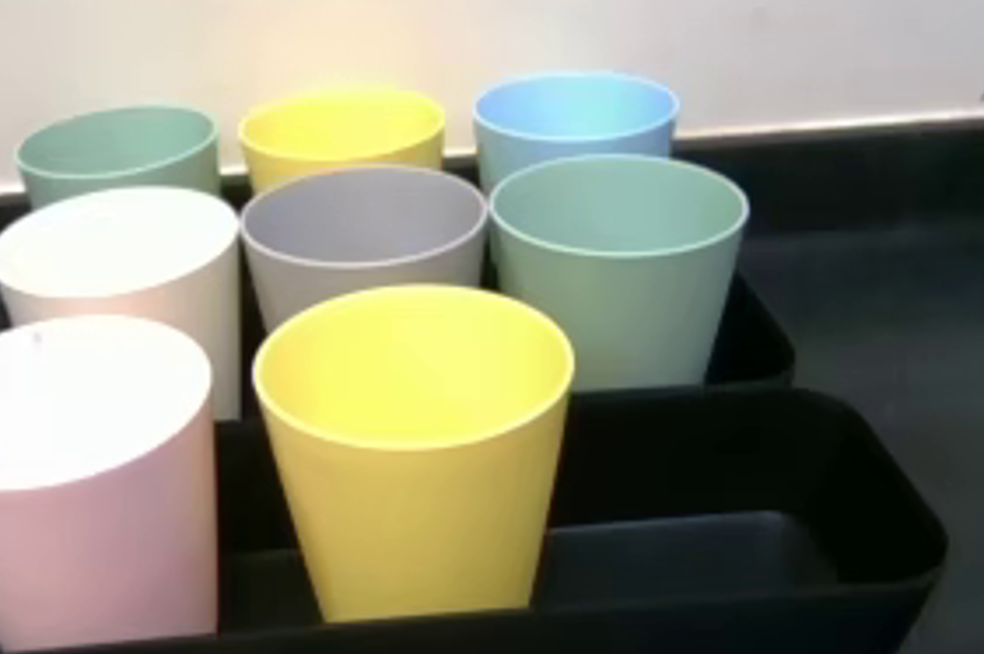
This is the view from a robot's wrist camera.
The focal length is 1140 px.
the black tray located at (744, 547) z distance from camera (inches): 13
